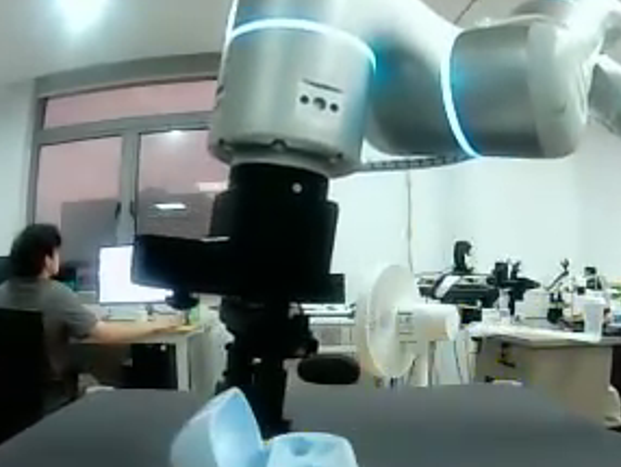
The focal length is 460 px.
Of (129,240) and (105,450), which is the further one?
(129,240)

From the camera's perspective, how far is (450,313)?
1163 mm

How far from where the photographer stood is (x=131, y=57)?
284.7 cm

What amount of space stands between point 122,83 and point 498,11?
2491mm

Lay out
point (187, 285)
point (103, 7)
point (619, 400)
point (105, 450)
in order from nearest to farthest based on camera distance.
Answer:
point (187, 285) → point (105, 450) → point (619, 400) → point (103, 7)

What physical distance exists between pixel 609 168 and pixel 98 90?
12.508ft

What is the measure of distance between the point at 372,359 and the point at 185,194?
2205 mm

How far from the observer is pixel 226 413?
10.1 cm

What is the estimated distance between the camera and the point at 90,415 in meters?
0.49

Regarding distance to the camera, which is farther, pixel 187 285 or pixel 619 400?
pixel 619 400

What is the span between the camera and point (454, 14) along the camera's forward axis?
2.42 meters

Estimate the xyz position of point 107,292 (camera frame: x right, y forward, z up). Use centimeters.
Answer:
(-114.8, 239.7, -29.3)

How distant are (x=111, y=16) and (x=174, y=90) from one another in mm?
870

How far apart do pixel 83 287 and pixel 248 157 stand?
3.00 metres

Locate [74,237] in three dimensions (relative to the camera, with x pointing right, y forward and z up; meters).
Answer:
(-1.672, 2.973, 0.036)

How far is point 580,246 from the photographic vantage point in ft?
9.33

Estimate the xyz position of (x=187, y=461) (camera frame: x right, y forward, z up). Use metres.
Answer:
(-0.029, 0.093, -0.051)

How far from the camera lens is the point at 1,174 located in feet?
8.94

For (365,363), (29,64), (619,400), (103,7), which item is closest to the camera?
(365,363)

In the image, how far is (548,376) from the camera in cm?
133.3

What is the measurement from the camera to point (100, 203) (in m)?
3.01

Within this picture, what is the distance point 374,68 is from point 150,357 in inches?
84.24
